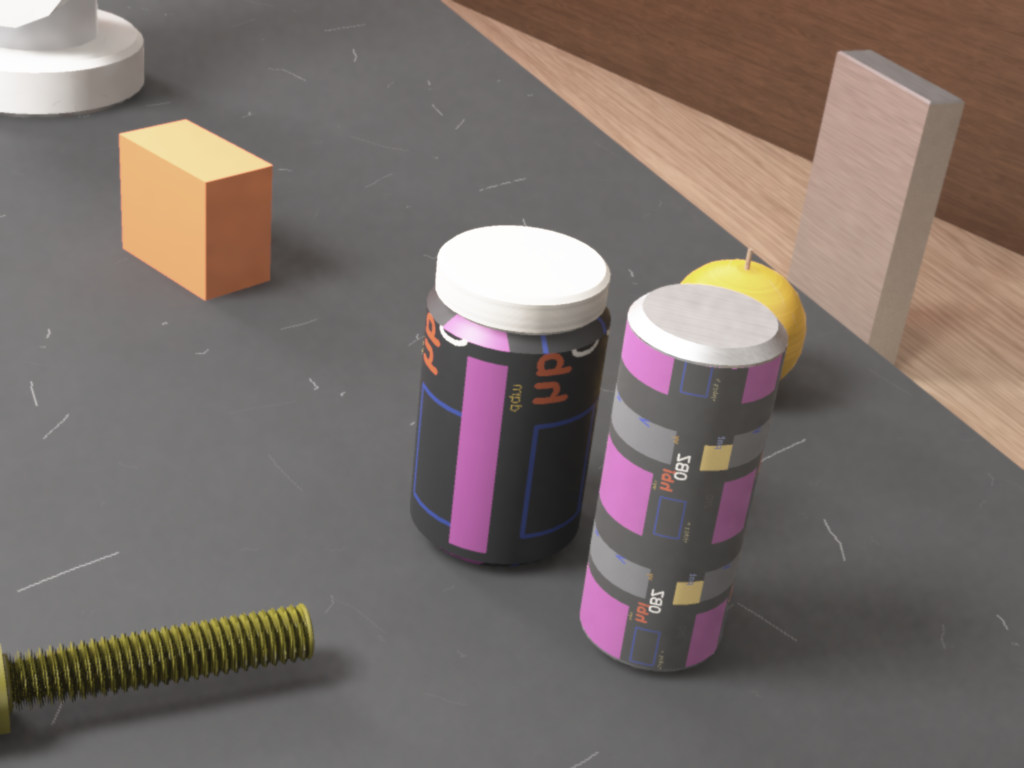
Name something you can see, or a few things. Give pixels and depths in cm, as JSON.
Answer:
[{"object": "jar", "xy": [508, 394], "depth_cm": 52.8}, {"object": "block", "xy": [196, 208], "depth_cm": 71.8}]

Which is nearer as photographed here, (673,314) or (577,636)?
(673,314)

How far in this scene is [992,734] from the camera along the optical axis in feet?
1.704

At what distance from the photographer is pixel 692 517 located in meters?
0.491

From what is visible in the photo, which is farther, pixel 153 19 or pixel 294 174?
pixel 153 19

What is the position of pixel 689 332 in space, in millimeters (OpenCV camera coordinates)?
(57, -16, 470)

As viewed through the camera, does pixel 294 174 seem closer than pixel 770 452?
No

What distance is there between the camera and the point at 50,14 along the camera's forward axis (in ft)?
3.021

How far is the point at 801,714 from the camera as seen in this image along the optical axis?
0.518 meters

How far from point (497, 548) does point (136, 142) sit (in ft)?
1.035

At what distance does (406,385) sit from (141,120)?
357mm

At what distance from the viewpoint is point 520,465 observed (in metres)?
0.543

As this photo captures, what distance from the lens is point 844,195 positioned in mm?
2682

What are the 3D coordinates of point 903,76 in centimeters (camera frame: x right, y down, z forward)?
(68.1, -53.5, 255.3)

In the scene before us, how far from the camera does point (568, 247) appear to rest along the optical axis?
55.2 centimetres

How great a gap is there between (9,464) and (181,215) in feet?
0.590

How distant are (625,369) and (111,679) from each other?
195mm

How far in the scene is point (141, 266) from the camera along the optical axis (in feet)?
2.504
